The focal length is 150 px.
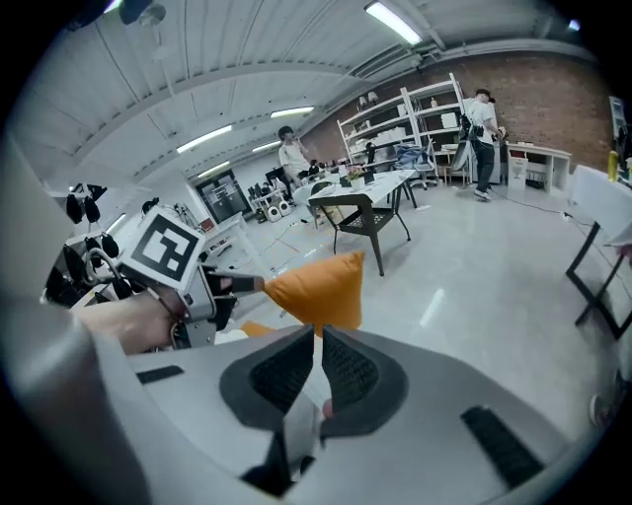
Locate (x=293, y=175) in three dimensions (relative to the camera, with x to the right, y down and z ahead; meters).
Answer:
(-0.407, -1.192, 2.144)

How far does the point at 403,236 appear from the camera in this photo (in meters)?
1.429

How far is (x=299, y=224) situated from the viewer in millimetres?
2995

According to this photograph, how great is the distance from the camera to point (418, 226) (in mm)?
1478

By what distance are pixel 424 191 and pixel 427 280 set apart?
6.965 ft

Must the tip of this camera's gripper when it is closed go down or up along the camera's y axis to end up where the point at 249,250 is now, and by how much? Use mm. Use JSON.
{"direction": "up", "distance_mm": 66}

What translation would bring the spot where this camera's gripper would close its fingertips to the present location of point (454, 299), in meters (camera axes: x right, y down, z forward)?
(0.836, 0.240, 0.604)

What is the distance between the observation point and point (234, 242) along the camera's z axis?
1.284 m

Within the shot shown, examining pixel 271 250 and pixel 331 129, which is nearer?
pixel 271 250

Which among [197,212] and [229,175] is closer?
[197,212]

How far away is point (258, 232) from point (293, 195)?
2.163 m

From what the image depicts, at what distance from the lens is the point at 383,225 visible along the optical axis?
3.694 feet

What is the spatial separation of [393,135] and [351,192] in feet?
10.040

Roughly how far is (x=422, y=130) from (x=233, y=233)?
3.792m

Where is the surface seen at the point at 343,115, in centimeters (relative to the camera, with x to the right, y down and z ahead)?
(69.8, -413.3, 356.9)

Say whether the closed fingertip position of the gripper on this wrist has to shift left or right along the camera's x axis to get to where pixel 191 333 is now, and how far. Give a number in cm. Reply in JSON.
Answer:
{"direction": "left", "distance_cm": 12.9}

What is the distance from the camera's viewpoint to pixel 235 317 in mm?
1309

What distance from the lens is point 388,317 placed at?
0.824 meters

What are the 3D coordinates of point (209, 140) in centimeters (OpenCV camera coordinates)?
(-295.7, -299.4, 289.7)

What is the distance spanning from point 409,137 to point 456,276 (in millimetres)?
3099

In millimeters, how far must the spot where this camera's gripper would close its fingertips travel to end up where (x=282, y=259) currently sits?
1917

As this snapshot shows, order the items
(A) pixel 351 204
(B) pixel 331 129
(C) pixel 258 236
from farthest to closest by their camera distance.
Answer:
(B) pixel 331 129 > (C) pixel 258 236 > (A) pixel 351 204

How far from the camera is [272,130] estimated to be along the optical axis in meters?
4.256

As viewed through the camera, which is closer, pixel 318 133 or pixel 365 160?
pixel 365 160

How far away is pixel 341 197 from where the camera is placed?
0.918m

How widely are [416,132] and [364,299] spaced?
10.944 ft

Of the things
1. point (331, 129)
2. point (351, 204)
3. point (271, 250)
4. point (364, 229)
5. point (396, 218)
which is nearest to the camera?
point (351, 204)
